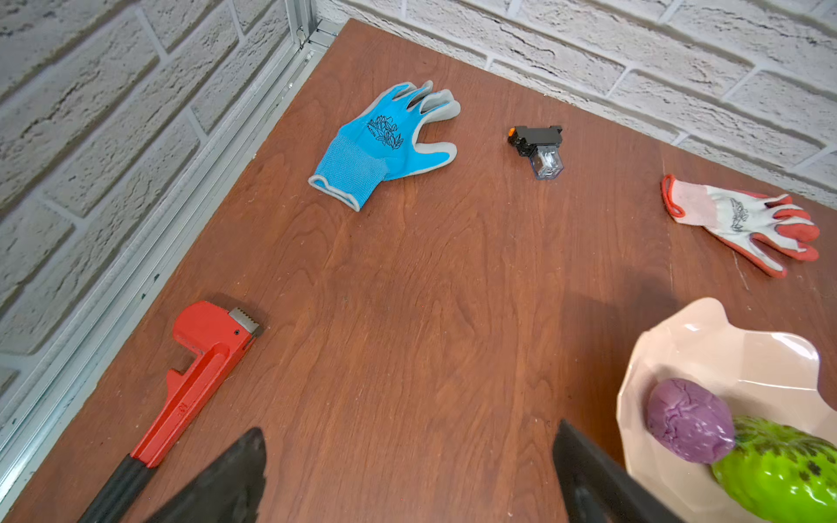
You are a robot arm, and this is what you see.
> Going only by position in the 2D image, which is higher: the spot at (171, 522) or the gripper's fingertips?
the gripper's fingertips
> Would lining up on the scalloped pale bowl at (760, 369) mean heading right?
yep
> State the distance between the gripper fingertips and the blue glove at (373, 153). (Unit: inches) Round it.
12 inches
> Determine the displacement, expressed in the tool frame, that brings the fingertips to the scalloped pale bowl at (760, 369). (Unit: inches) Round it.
right 14 inches; down 5 inches; forward 6 inches
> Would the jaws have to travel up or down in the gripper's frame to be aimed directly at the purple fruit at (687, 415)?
down
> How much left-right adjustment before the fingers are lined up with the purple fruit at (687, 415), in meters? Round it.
right 0.23 meters
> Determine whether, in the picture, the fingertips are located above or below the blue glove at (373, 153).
below
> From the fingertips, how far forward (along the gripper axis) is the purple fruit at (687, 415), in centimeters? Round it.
10 centimeters
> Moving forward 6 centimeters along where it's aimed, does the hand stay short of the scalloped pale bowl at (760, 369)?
yep
